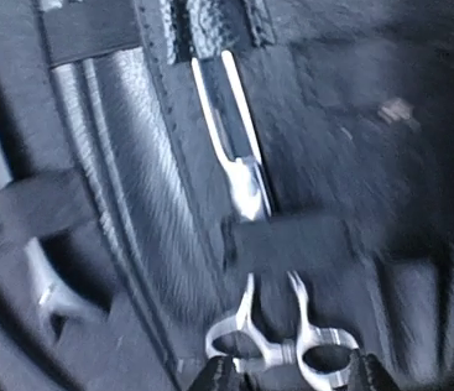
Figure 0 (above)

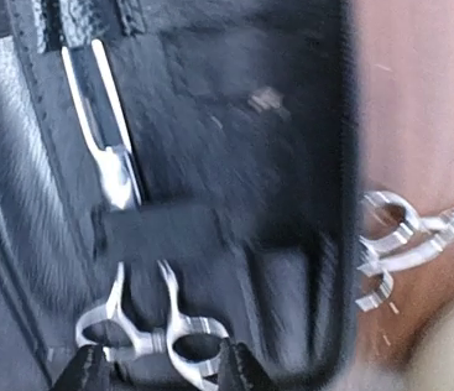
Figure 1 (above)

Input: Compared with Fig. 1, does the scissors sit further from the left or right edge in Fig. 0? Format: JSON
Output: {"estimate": "left"}
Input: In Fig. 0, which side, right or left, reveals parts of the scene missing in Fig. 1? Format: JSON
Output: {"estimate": "left"}
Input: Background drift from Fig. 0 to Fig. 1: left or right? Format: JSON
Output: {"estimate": "left"}
